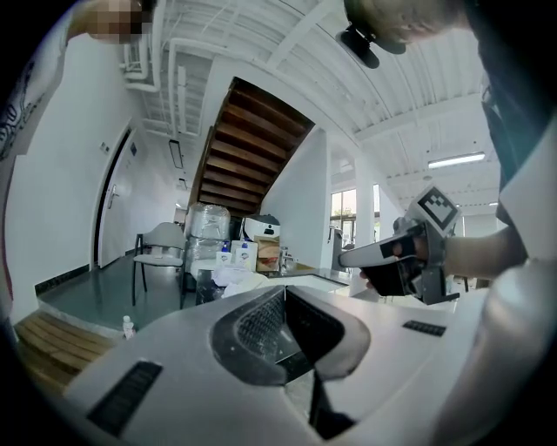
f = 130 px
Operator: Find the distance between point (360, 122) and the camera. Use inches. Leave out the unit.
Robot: 61.3
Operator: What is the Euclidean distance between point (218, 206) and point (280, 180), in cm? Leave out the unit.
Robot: 123.6
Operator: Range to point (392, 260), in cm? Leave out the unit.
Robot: 13.6
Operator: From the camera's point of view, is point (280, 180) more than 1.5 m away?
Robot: yes
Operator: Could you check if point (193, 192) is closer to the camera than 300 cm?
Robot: yes
